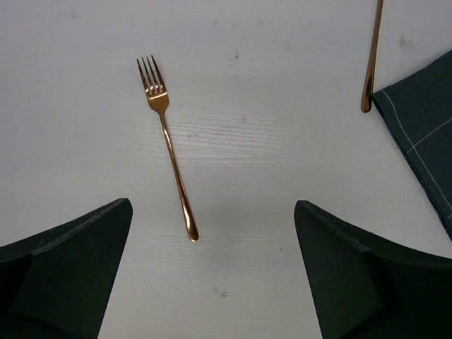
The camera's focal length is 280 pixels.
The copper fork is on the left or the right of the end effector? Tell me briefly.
Left!
